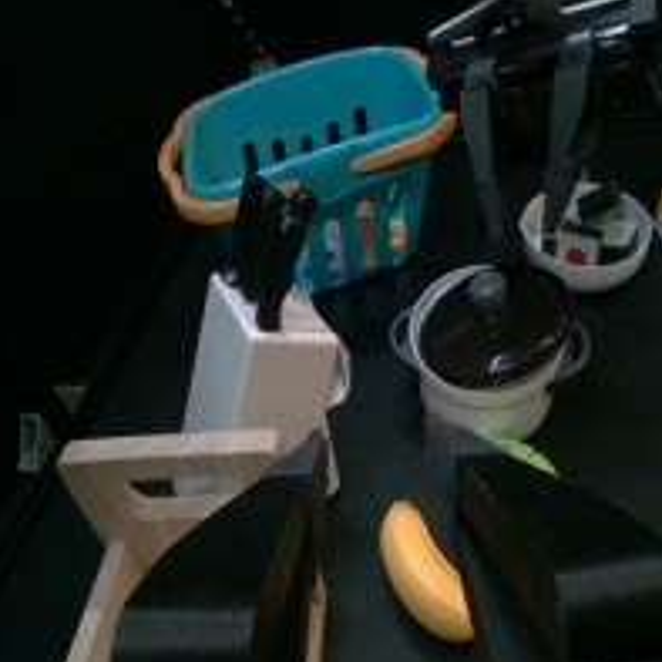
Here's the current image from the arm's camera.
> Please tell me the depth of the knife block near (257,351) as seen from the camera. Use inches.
About 11.4 inches
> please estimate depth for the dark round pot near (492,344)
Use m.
About 0.330 meters
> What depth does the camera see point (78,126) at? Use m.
About 0.476 meters
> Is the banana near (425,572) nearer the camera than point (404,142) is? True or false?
True
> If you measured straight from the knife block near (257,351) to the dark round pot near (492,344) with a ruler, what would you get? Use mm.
About 148 millimeters
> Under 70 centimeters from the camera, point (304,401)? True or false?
True
